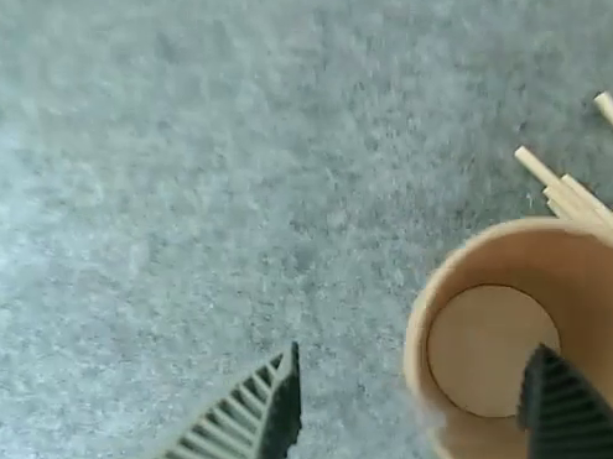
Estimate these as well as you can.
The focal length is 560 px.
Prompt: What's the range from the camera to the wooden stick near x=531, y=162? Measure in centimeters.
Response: 25.2

